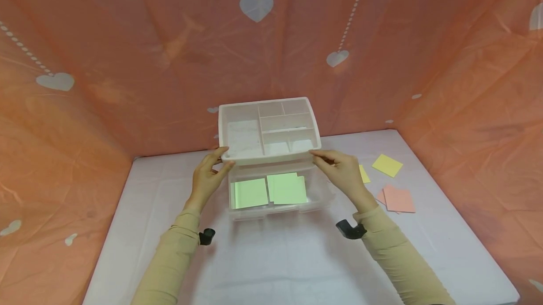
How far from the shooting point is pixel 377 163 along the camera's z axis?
2.319ft

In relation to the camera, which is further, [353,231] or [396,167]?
[396,167]

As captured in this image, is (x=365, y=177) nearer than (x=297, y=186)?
No

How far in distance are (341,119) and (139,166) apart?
28.61 inches

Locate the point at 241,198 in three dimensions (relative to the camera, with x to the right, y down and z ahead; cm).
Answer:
(-7.2, 12.0, 49.8)

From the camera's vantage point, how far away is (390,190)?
2.104 ft

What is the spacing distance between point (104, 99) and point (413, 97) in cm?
82.7

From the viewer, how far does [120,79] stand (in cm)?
44.4

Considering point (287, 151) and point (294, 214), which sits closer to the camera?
point (287, 151)

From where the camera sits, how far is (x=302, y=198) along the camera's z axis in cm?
49.3

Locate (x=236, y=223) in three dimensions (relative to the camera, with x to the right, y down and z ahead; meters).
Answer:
(-0.099, 0.224, 0.593)

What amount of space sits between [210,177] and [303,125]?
0.282m

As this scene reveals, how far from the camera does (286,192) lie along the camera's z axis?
50.1 cm

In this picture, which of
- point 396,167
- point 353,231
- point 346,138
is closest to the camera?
point 353,231

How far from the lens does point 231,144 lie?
53.5 cm

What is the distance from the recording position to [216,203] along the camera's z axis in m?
0.655

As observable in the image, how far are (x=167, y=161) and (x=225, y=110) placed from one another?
0.384 metres

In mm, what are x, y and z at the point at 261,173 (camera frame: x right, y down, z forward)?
(-25, 58, 528)

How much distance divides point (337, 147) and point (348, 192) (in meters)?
0.395

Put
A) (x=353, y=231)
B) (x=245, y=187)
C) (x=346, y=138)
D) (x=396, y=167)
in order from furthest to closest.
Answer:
(x=346, y=138) → (x=396, y=167) → (x=245, y=187) → (x=353, y=231)

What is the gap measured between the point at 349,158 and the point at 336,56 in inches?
11.54

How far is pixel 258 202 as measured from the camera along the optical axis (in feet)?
1.610

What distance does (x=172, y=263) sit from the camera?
1.147 feet
